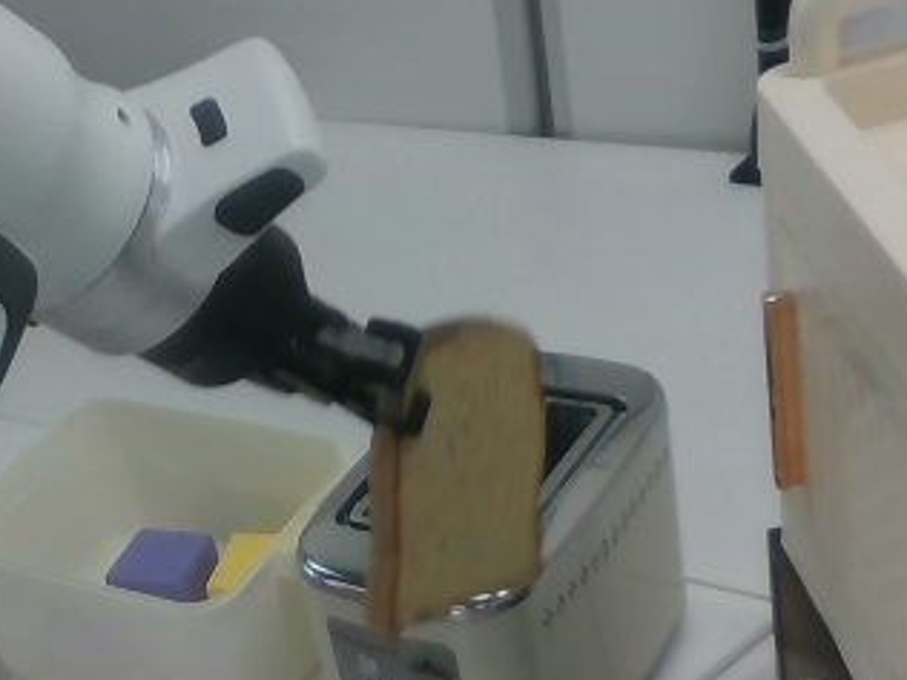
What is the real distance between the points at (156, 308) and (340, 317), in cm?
9.7
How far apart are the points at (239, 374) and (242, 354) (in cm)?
1.2
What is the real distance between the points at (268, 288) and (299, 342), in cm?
3.3
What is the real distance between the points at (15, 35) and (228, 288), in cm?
13.4
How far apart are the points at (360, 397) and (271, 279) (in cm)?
9.7
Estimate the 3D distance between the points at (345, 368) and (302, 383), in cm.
2.9
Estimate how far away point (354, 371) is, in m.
0.744
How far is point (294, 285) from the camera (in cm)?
68.3
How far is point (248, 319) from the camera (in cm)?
66.8
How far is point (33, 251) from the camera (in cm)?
59.0
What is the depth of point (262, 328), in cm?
67.5
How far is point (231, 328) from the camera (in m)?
0.666
